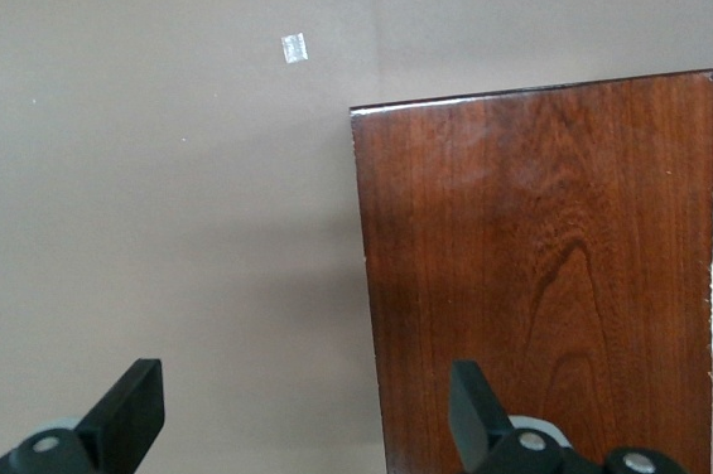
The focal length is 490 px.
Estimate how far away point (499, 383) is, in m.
0.380
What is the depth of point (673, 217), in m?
0.352
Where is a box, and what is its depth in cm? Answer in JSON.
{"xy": [533, 267], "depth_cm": 36.4}
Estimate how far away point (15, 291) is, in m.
0.614
